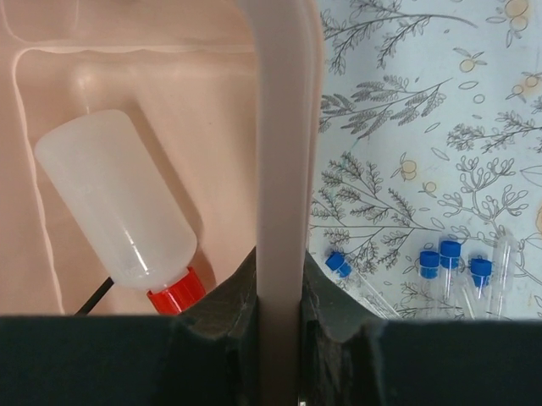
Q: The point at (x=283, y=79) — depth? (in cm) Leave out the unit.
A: 7.6
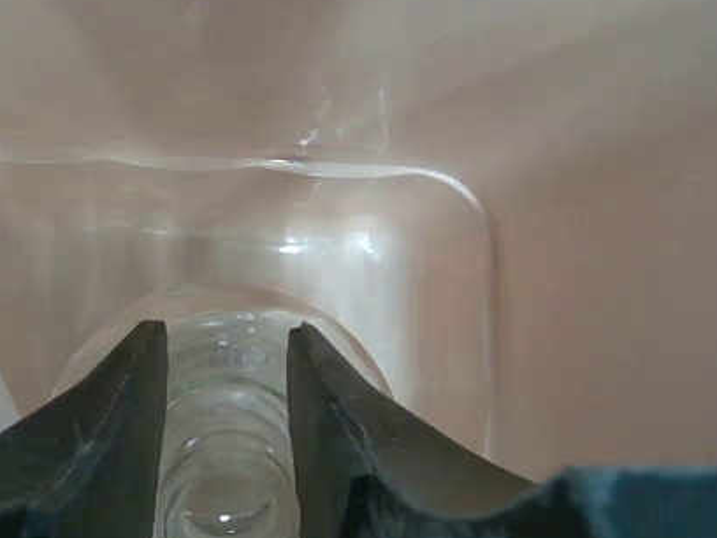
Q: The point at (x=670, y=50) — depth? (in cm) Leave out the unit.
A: 11.0
